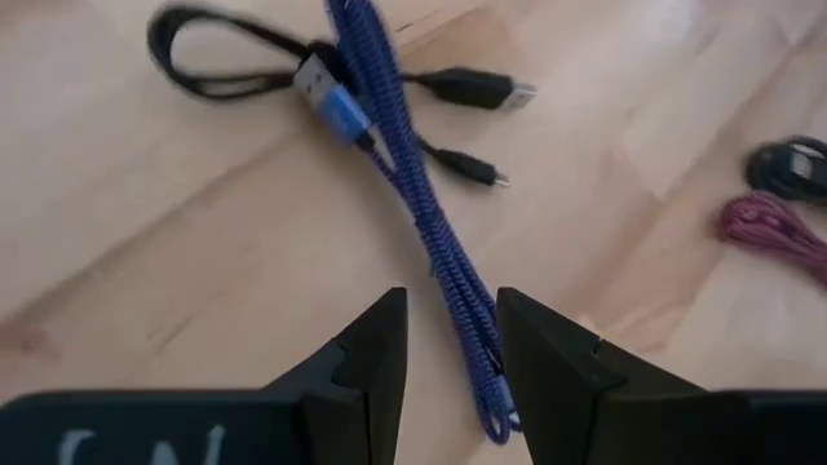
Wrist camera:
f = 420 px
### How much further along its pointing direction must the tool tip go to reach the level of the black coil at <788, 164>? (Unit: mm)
142 millimeters

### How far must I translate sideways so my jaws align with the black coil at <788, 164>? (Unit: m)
right: 0.203 meters

